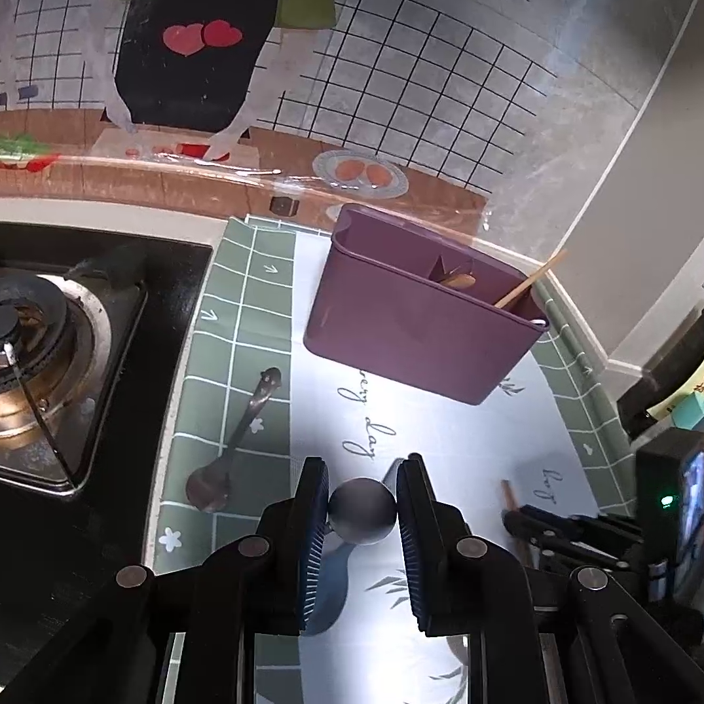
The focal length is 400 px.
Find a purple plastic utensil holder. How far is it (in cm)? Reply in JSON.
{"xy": [382, 319], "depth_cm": 31.2}
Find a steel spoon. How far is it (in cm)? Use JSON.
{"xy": [207, 487], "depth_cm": 23.2}
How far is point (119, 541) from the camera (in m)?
0.186
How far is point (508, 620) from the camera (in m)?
0.053
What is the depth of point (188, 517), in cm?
21.4
